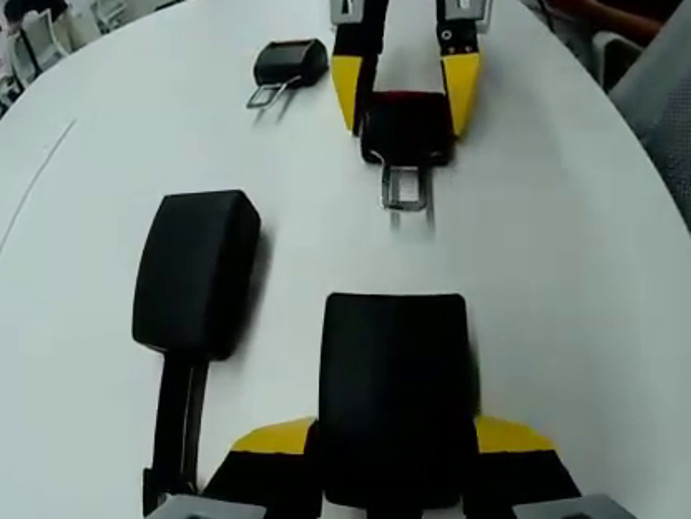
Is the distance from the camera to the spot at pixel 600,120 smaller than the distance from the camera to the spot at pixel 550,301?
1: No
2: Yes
1
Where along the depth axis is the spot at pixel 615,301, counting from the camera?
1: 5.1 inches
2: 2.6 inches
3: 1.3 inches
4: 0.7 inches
1
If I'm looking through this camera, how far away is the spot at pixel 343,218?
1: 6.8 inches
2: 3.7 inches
1
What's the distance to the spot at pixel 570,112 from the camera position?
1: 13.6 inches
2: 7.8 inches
2
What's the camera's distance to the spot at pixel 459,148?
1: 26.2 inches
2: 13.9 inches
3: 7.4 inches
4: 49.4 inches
3
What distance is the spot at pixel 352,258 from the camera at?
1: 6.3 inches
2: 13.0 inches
1
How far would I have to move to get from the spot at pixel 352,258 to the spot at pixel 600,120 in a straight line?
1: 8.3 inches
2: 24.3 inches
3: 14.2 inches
1
